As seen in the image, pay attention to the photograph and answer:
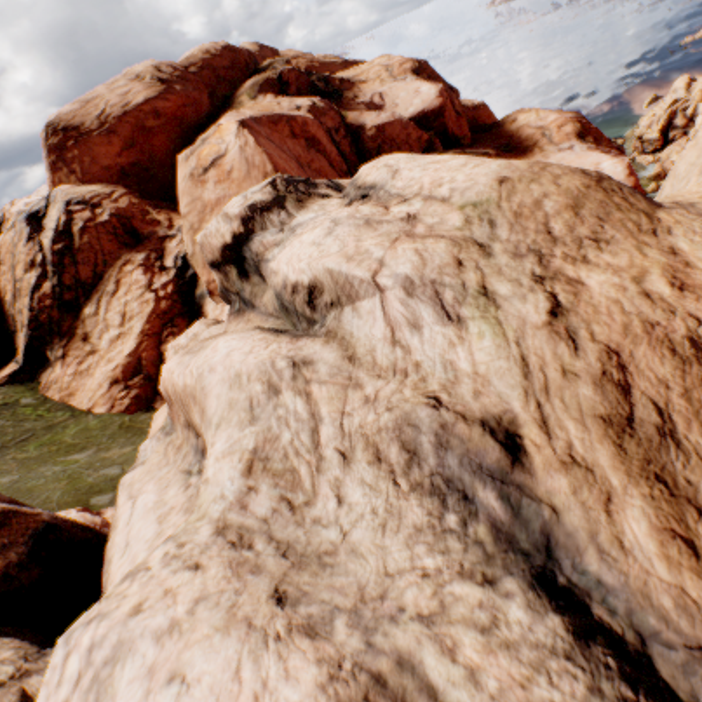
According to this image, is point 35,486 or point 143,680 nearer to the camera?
point 143,680

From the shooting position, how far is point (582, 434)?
2.12m

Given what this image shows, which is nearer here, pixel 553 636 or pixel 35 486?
pixel 553 636

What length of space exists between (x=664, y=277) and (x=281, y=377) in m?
1.83

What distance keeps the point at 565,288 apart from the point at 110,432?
3099 cm

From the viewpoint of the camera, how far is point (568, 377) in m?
2.22

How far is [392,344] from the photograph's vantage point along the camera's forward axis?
2.72 meters

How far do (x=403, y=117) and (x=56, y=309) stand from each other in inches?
1088

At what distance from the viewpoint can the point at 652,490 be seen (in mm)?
1932

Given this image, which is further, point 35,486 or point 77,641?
point 35,486

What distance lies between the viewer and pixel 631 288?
2.30m

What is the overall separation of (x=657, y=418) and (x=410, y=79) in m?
50.4

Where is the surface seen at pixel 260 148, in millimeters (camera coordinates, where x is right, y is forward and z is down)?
(-4662, 27482, -10460)

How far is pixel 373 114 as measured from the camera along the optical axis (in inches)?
1590

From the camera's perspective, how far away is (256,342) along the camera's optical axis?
3.31 metres

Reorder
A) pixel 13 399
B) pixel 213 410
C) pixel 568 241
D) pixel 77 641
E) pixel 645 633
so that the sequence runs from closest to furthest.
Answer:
pixel 645 633 → pixel 77 641 → pixel 568 241 → pixel 213 410 → pixel 13 399

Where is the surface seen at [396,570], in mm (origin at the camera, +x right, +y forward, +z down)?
(163, 2141, 776)

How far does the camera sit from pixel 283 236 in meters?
4.14

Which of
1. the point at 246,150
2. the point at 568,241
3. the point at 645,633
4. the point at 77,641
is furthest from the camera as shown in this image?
the point at 246,150

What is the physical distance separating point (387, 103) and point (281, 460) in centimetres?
4726

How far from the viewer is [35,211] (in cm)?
3637

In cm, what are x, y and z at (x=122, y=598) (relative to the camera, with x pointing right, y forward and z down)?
(-84, 217, 89)

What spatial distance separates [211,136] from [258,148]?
14.4 feet
